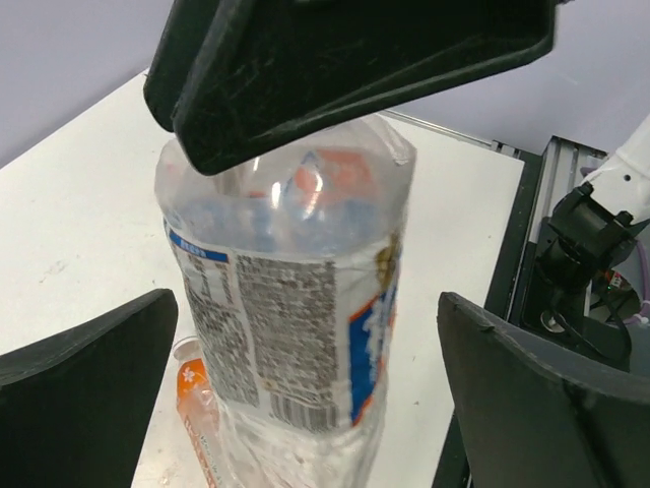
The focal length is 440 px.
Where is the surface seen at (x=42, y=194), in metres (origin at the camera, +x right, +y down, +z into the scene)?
(-0.398, -0.069, 0.610)

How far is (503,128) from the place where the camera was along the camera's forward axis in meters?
0.785

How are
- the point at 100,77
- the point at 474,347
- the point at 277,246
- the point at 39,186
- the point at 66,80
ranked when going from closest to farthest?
1. the point at 277,246
2. the point at 474,347
3. the point at 39,186
4. the point at 66,80
5. the point at 100,77

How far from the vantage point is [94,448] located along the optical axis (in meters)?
0.096

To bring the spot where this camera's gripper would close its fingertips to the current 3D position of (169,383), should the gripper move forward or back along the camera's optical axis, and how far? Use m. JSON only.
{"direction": "forward", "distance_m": 0.305}

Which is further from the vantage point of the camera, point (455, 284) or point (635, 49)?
point (635, 49)

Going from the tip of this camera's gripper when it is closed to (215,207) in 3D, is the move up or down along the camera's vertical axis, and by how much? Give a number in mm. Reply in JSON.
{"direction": "up", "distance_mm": 26}

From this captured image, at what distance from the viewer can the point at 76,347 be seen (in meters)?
0.092

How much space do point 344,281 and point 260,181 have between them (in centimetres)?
2.7

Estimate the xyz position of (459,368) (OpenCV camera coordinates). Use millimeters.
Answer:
(38, 35, 124)

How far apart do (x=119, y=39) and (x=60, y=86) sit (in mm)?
140

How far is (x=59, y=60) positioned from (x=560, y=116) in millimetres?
803

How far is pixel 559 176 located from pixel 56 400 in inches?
30.38

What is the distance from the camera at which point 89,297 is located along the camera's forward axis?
514mm

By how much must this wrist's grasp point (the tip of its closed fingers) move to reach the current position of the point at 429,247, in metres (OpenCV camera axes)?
(0.148, -0.014, 0.448)

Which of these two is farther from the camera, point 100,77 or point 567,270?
point 100,77

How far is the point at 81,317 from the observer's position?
0.497m

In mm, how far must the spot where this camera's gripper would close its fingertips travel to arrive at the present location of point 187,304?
400

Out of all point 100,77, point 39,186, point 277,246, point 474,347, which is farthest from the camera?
point 100,77

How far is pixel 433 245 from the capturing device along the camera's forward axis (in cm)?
59.9

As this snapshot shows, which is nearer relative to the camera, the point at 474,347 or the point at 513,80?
the point at 474,347

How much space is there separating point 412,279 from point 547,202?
0.887 feet

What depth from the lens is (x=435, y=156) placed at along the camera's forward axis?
0.721 m

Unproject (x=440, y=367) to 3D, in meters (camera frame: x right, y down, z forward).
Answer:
(0.128, 0.137, 0.487)

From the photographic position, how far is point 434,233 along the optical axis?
61.4 cm

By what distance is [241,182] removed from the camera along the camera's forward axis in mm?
92

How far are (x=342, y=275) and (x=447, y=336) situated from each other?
0.208 feet
